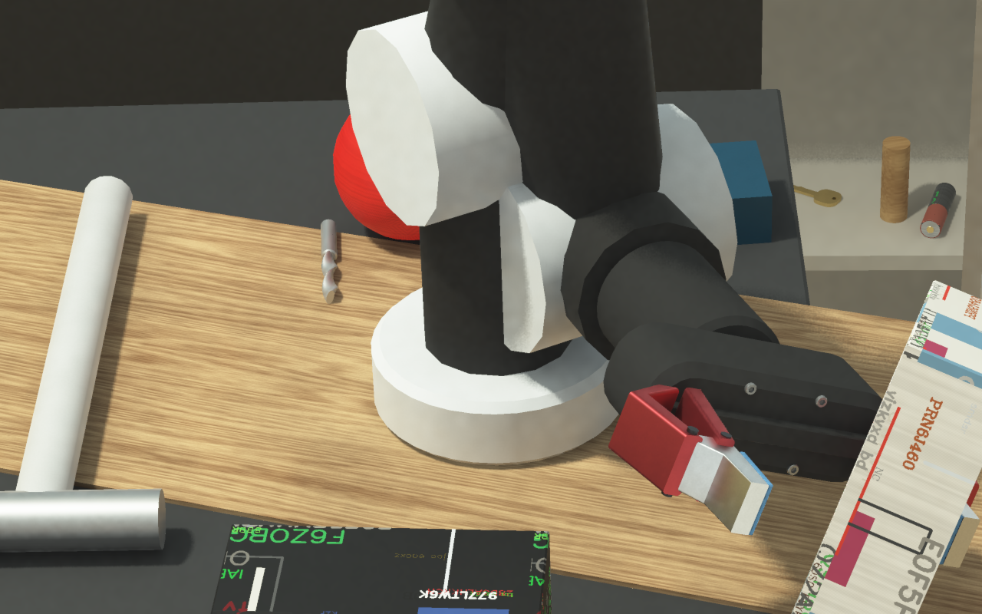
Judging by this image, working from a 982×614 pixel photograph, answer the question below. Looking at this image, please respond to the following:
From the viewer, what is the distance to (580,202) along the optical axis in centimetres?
145.0

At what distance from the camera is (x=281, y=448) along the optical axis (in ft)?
5.046

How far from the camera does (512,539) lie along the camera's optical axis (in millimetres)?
1347

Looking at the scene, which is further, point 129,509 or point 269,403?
point 269,403

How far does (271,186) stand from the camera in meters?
1.741

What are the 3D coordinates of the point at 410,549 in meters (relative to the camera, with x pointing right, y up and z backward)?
(-0.032, -0.097, -1.344)

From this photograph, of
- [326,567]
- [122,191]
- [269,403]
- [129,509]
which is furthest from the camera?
[122,191]

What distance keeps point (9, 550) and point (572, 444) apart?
258 millimetres

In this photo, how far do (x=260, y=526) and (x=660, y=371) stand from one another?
0.177 m

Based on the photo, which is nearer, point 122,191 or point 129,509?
point 129,509

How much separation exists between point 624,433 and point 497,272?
0.210 m

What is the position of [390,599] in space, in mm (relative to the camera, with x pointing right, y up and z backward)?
(-39, -115, -1317)

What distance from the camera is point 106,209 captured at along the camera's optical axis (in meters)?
1.673

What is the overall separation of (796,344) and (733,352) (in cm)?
24.9

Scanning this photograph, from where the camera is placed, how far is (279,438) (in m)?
1.545

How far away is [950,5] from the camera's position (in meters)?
2.904

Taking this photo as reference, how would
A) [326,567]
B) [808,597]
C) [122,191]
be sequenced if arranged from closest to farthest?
1. [808,597]
2. [326,567]
3. [122,191]

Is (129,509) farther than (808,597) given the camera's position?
Yes

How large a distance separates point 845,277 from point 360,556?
5.789ft

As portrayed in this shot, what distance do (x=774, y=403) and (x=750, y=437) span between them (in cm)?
1.7

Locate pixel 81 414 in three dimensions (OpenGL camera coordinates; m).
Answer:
(-0.187, -0.049, -1.533)

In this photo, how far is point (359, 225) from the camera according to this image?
1705mm

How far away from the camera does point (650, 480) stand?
128.5 centimetres
